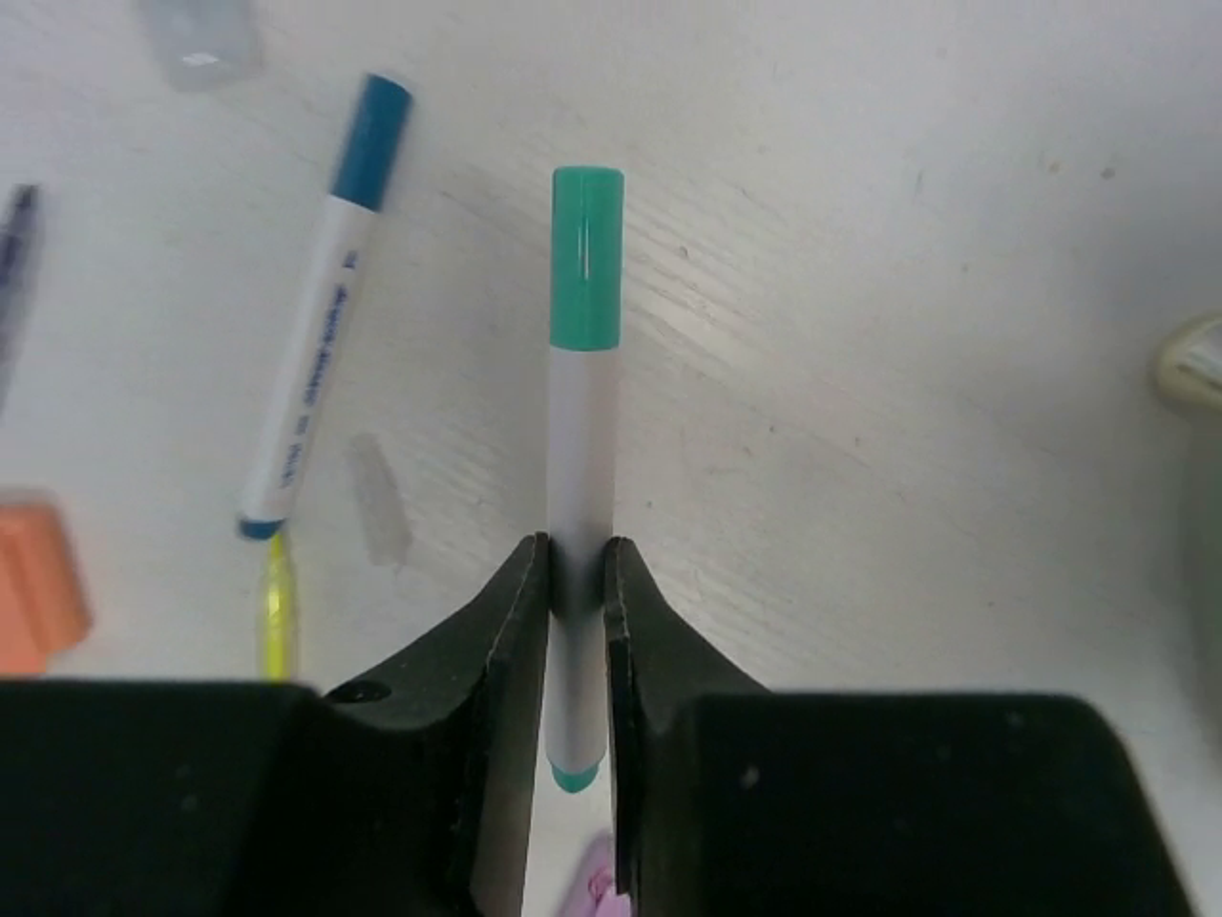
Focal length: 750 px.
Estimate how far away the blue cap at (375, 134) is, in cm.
17.9
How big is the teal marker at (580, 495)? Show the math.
Physical span ≈ 12.1 cm
Edge pixels: (573, 791), (588, 167)
Span in pixels = √((588 − 573)² + (791 − 167)²) = 624 px
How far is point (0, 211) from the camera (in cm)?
18.6
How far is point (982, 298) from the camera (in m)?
0.206
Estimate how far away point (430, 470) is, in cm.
20.7
